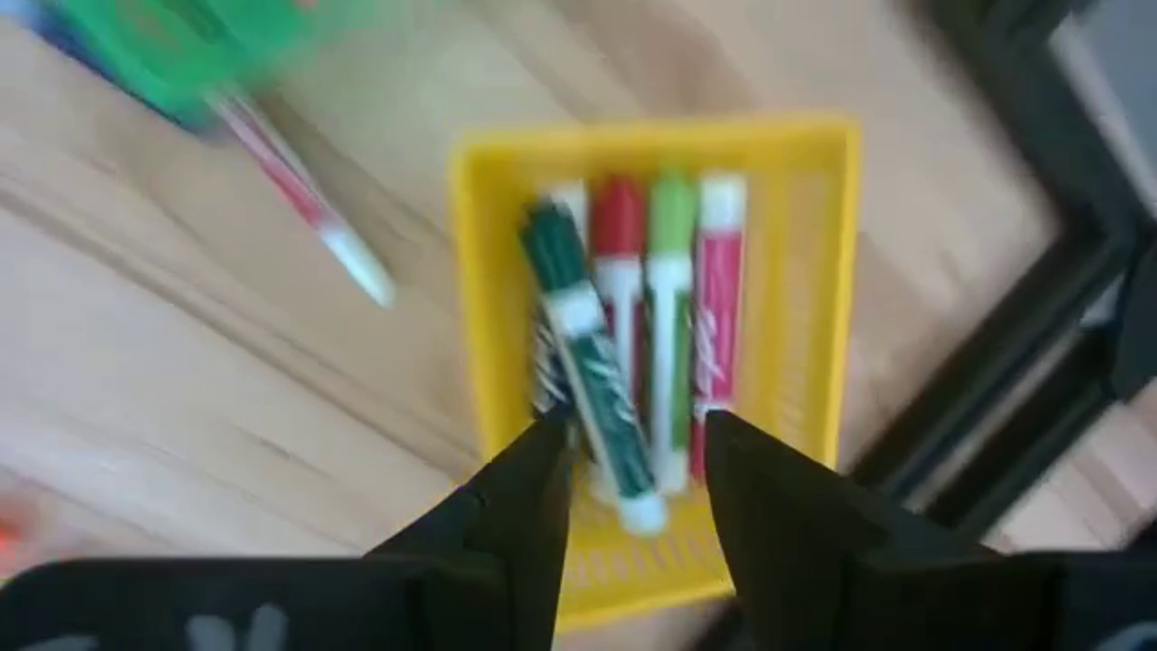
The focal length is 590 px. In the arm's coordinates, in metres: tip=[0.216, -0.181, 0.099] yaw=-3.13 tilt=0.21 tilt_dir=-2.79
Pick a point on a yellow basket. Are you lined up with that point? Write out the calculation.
Yellow basket: at (628, 575)
Going straight down, the gripper lands at: (573, 329)
Gap right in the picture ≈ 0.019 m
Gap up in the picture ≈ -0.087 m
Picture right, in the arm's axes = (cos(yaw), sin(yaw)) = (cos(-3.13), sin(-3.13)) = (-1.000, -0.012)
Picture up, in the arm's axes = (-sin(yaw), cos(yaw)) = (0.012, -1.000)
Move = gap right · picture right + gap up · picture up = 0.019 · (-1.000, -0.012) + (-0.087) · (0.012, -1.000) = (-0.020, 0.087) m
New position = tip + move = (0.216, -0.181) + (-0.020, 0.087) = (0.196, -0.094) m
Length of the move = √((-0.020)² + 0.087²) = 0.089 m
Lined up (within 0.02 m)? 0.089 ≥ 0.02, so no
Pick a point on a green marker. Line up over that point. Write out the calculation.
Green marker: at (673, 192)
Going straight down, the gripper lands at: (573, 329)
Gap right in the picture ≈ 0.037 m
Gap up in the picture ≈ 0.037 m
Picture right, in the arm's axes = (cos(yaw), sin(yaw)) = (cos(-3.13), sin(-3.13)) = (-1.000, -0.012)
Picture up, in the arm's axes = (-sin(yaw), cos(yaw)) = (0.012, -1.000)
Move = gap right · picture right + gap up · picture up = 0.037 · (-1.000, -0.012) + 0.037 · (0.012, -1.000) = (-0.037, -0.037) m
New position = tip + move = (0.216, -0.181) + (-0.037, -0.037) = (0.179, -0.218) m
Length of the move = √((-0.037)² + (-0.037)²) = 0.052 m
Already lined up (within 0.02 m)? 0.052 ≥ 0.02, so no
